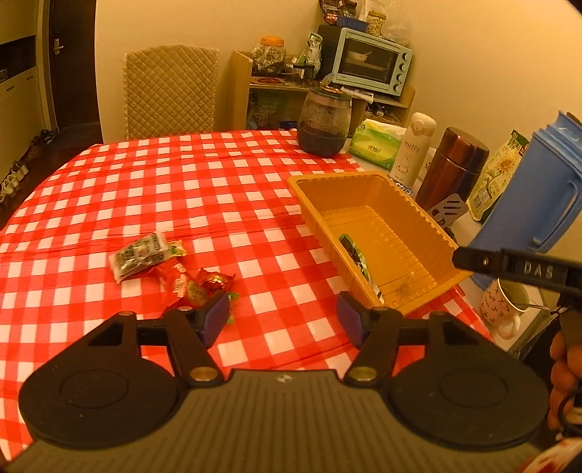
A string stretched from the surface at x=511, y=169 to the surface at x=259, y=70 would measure 1087 mm.
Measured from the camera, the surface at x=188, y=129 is 1148 mm away.
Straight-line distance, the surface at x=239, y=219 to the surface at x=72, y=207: 327 mm.
